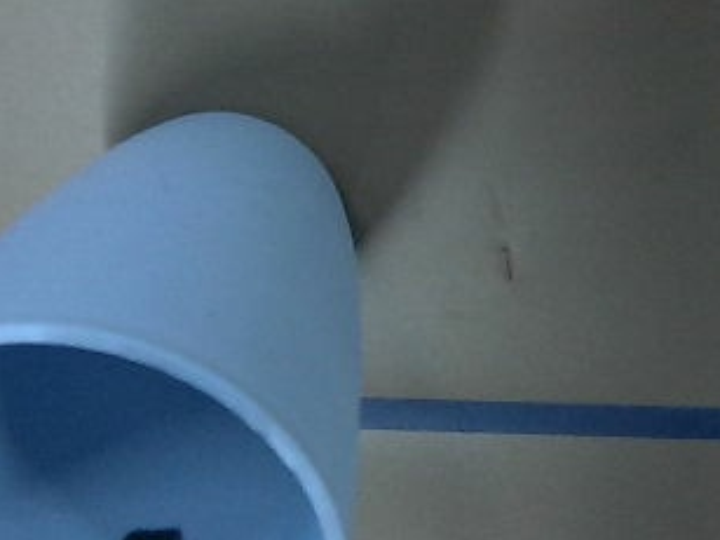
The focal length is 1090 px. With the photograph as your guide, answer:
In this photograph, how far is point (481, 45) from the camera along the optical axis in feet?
0.70

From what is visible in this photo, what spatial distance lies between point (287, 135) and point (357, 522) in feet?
0.35

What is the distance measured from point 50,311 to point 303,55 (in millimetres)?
93

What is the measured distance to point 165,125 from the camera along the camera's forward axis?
21.6 cm

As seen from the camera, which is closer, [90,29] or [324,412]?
[324,412]

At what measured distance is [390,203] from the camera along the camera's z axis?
0.23m

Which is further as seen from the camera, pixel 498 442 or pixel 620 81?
pixel 498 442

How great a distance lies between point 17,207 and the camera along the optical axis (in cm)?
24.1

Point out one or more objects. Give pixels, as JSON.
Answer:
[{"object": "light blue cup", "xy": [130, 381]}]

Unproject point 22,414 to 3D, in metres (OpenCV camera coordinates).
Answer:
(-0.062, 0.026, 0.205)

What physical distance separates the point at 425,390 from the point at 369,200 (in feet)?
0.17

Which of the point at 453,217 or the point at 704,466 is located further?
the point at 704,466

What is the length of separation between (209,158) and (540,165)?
70mm

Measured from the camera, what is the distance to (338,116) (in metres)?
0.22

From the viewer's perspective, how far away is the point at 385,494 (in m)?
0.27

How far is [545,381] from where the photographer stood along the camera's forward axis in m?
0.25

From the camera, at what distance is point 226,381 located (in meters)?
0.14

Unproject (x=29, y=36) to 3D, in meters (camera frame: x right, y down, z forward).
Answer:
(-0.067, -0.047, 0.220)
